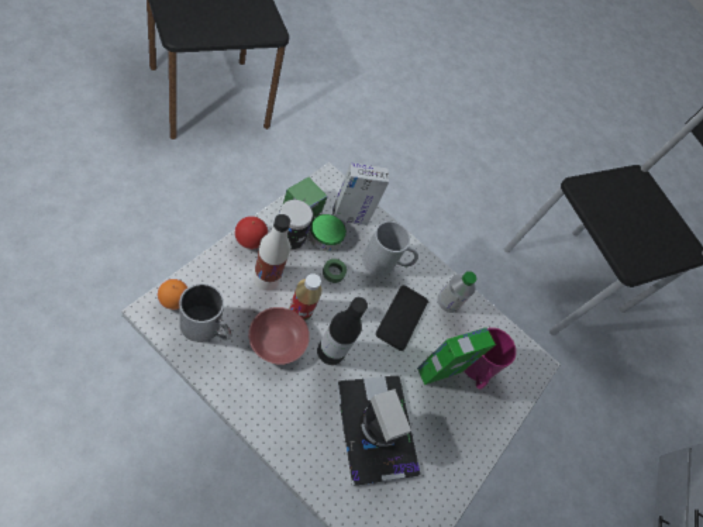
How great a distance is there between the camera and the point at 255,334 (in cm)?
117.0

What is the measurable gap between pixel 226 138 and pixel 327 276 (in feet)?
4.02

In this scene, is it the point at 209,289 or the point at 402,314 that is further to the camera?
the point at 402,314

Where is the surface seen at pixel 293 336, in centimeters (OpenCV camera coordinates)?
(-12.0, 15.1, 119.8)

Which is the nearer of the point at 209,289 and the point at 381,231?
the point at 209,289

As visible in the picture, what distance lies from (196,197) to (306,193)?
93.8 cm

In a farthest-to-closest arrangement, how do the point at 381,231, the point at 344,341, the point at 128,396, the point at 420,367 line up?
the point at 128,396 → the point at 381,231 → the point at 420,367 → the point at 344,341

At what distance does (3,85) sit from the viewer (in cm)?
214.5

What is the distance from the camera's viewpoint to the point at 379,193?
1280 mm

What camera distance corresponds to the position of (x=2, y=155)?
200.1cm

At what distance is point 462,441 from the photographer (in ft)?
3.88

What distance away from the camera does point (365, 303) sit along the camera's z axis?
3.337 ft

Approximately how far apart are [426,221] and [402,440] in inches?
51.85

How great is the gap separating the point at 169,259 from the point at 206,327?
953mm

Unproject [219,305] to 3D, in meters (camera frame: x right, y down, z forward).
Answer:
(-0.263, 0.082, 1.140)

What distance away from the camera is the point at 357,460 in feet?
3.61

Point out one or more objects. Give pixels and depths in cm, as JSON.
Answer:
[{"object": "mug", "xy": [382, 257], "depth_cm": 126.2}, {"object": "block", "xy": [390, 414], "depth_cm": 106.7}, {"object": "bottle", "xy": [272, 255], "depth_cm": 111.7}, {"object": "book", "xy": [362, 451], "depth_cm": 111.2}]

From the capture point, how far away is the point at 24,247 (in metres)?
1.86
